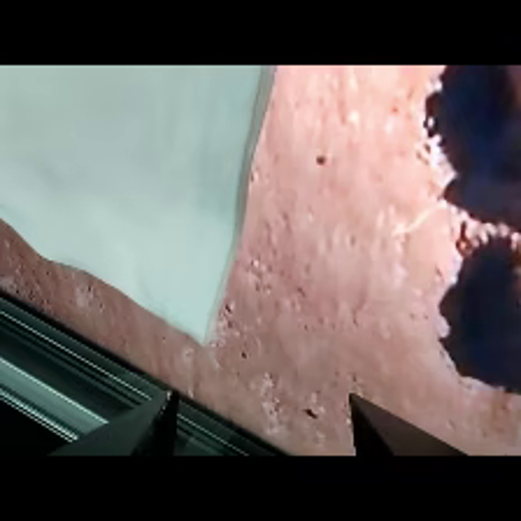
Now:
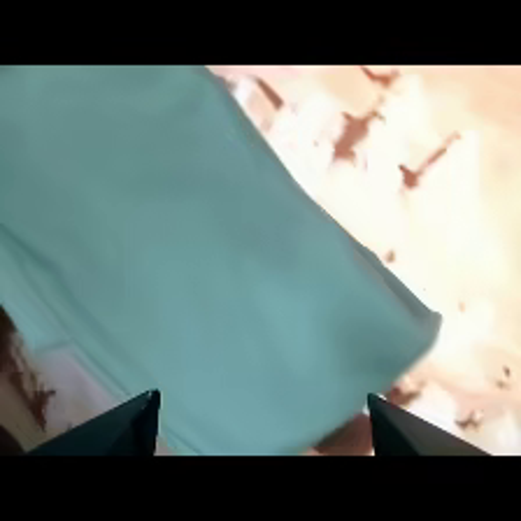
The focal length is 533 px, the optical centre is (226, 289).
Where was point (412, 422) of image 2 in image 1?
on the gripper
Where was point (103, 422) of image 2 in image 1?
on the gripper
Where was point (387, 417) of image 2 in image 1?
on the gripper
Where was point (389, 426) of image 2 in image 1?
on the gripper
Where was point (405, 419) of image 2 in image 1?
on the gripper
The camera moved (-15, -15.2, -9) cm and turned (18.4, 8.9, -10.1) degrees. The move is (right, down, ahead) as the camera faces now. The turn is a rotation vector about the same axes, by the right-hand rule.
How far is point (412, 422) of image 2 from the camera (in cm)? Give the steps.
Match in image 1: it moves with the camera, so can't triangulate
Estimated depth ≈ 16.0 cm
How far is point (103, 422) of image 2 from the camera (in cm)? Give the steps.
Match in image 1: it moves with the camera, so can't triangulate
Estimated depth ≈ 15.9 cm
